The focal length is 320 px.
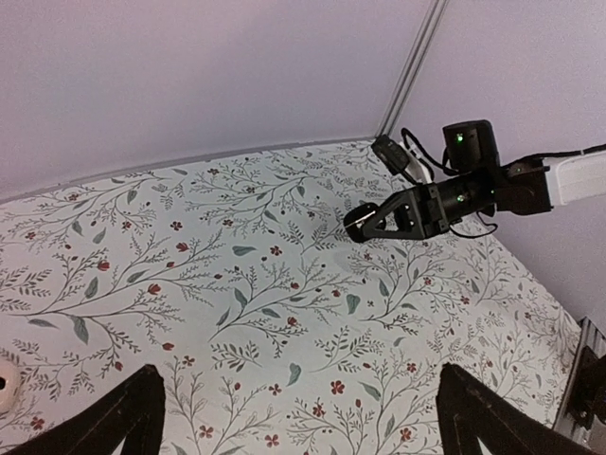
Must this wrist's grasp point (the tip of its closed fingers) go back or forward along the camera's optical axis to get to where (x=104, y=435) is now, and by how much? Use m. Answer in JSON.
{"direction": "back", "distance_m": 0.037}

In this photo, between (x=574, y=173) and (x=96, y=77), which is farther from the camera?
(x=96, y=77)

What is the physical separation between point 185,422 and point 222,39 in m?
0.515

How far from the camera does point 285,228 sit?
0.479 metres

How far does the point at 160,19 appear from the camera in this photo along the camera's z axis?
0.367 meters

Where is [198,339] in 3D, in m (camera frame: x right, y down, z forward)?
(-0.108, 0.123, 0.316)

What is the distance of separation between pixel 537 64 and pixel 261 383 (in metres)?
0.784

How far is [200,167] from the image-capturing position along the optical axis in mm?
534

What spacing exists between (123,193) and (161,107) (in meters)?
0.151

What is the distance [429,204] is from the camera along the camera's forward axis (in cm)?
36.5

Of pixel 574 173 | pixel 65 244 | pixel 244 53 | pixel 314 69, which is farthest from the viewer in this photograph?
pixel 314 69

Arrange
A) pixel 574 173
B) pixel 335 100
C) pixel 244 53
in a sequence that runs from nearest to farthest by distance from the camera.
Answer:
pixel 574 173 < pixel 244 53 < pixel 335 100

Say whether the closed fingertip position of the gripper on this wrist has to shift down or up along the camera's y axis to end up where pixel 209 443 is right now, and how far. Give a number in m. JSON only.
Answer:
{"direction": "down", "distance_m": 0.149}

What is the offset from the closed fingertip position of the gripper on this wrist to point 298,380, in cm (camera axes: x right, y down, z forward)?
(-0.2, 11.3, 21.9)

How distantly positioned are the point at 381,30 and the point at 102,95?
0.578 metres

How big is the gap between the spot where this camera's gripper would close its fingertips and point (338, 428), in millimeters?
248

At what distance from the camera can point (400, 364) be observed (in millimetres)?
356

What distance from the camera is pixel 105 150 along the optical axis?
1.468ft

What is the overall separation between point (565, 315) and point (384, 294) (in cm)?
47.1

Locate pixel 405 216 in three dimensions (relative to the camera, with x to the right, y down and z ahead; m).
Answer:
(0.131, -0.008, 0.386)

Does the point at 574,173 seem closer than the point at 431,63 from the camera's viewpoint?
Yes

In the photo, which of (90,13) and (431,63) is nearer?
(90,13)

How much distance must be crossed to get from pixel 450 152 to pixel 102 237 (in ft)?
1.551

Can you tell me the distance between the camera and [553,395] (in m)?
0.357

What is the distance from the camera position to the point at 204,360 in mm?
301

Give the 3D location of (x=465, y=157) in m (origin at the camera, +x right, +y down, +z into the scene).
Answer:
(0.214, -0.084, 0.376)

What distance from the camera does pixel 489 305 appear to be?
47.4cm
